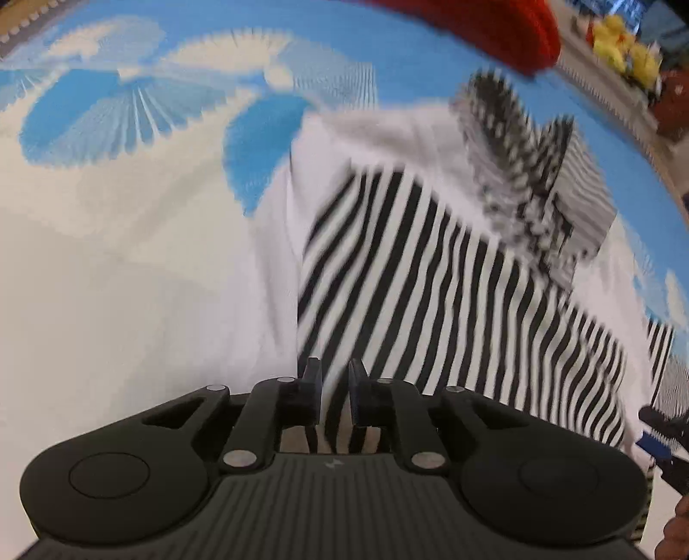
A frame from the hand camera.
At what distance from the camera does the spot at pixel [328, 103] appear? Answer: 27.7 centimeters.
